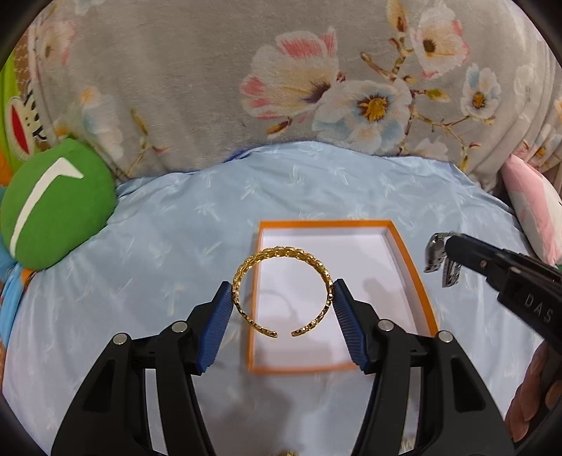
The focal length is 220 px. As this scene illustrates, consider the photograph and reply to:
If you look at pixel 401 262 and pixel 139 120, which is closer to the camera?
pixel 401 262

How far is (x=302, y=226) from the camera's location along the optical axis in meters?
0.319

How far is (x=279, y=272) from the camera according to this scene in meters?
0.284

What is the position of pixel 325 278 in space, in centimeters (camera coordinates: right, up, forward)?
(2.8, -3.2, 12.9)

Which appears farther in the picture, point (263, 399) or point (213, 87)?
point (213, 87)

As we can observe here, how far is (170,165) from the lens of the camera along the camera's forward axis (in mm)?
428

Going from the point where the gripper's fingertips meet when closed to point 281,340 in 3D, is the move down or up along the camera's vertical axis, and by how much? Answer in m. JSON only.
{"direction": "down", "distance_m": 0.089}

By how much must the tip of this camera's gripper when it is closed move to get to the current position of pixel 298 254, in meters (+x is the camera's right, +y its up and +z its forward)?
(0.011, 0.017, 0.007)

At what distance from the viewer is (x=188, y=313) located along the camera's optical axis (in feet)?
0.765

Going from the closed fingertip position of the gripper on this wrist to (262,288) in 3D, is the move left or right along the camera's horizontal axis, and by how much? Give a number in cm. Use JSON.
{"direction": "left", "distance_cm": 2.2}

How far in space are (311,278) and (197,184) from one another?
28.8 cm

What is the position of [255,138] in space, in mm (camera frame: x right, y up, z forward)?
(-53, 186, 421)

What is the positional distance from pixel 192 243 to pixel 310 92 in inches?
13.16

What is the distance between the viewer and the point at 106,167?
0.384 meters

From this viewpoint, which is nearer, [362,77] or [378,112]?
[362,77]

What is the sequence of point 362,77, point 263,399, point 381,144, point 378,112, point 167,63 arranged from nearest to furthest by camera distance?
point 263,399 → point 167,63 → point 362,77 → point 378,112 → point 381,144

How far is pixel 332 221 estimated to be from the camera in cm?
31.5

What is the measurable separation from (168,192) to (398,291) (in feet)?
1.439

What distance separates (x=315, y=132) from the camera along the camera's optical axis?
41.6 cm

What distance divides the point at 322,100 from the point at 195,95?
239 mm

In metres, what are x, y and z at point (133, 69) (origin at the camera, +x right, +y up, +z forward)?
(-0.268, 0.289, 0.243)

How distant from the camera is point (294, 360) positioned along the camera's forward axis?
196 millimetres

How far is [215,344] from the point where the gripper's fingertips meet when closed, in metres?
0.059

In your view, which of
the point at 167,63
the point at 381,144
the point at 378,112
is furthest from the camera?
the point at 381,144

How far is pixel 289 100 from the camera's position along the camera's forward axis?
1.157ft

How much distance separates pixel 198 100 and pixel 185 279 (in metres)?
0.314

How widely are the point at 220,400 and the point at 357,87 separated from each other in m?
0.510
